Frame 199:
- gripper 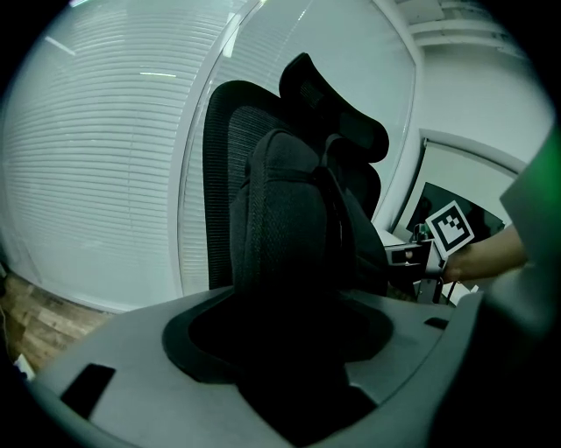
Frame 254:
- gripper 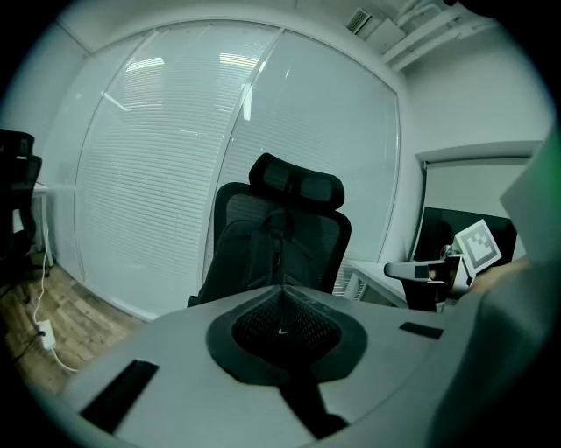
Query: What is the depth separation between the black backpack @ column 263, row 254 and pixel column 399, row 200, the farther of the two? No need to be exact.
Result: roughly 556 mm
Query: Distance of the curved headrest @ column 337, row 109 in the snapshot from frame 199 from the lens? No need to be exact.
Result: roughly 257 mm
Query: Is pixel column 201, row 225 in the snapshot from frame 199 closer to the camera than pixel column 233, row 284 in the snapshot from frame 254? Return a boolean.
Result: false
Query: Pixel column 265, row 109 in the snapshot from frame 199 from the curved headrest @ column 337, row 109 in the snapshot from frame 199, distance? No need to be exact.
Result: roughly 201 mm
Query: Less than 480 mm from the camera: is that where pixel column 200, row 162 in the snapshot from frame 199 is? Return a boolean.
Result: true
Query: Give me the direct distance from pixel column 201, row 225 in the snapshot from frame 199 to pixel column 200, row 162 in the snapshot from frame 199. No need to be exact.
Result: roughly 210 mm
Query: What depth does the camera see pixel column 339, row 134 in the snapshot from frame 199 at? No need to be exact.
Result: roughly 278 mm
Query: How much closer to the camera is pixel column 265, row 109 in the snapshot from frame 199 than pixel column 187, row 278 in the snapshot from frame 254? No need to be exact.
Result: 423 mm
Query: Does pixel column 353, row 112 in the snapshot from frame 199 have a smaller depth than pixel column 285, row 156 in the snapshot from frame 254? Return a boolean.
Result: true
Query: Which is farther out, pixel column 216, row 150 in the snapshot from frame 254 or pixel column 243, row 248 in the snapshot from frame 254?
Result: pixel column 216, row 150 in the snapshot from frame 254
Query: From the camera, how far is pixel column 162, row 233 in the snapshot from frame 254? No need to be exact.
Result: roughly 549 mm
